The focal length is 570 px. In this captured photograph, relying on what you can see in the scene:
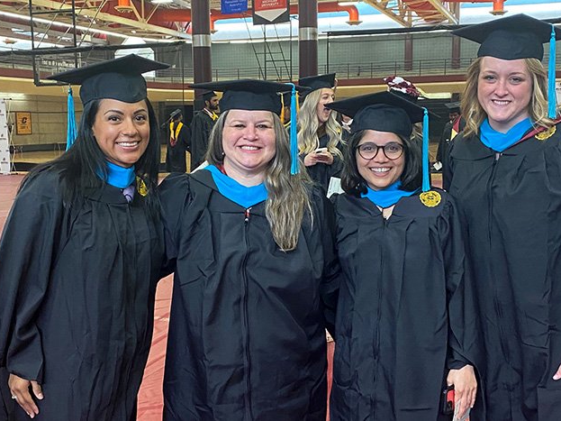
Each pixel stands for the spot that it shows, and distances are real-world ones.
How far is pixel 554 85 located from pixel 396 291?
35.8 inches

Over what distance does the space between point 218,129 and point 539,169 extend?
3.76ft

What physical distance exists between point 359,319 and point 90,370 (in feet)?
3.02

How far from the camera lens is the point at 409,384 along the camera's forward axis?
1.95m

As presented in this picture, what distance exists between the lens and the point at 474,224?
2013 millimetres

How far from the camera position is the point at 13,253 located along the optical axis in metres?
1.86

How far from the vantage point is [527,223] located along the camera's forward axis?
190 cm

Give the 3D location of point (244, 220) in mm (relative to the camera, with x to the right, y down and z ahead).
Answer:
(-127, 35, 2020)

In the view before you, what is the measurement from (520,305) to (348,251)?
2.01ft

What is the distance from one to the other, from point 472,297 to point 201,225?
97cm

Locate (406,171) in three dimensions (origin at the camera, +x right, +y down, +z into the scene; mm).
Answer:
(455, -140, 2062)

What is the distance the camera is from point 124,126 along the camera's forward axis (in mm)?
2001

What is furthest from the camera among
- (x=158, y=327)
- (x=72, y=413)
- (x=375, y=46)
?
(x=375, y=46)

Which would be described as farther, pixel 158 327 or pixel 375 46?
pixel 375 46

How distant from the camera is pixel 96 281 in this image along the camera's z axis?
74.3 inches

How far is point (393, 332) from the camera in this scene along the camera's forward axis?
196 centimetres

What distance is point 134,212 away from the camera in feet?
6.62

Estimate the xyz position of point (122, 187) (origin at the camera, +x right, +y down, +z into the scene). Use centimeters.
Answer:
(-55, -8, 201)

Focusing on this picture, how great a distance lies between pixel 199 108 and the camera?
1012cm

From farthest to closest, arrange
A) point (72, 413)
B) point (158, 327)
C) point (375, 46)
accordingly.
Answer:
point (375, 46) → point (158, 327) → point (72, 413)

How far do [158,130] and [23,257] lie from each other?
0.69 m

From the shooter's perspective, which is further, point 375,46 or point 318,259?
point 375,46
